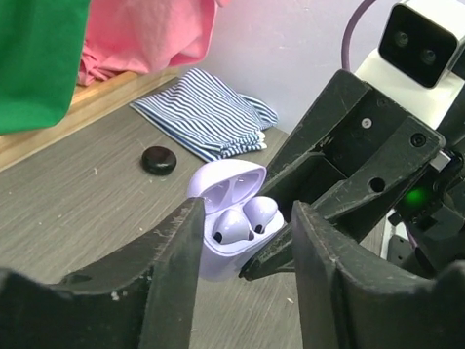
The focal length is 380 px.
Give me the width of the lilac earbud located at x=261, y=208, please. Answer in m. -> 0.013 m
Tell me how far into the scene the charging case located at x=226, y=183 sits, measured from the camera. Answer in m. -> 0.159 m
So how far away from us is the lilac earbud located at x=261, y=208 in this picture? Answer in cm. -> 16.8 cm
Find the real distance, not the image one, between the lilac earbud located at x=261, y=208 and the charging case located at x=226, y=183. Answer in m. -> 0.021 m
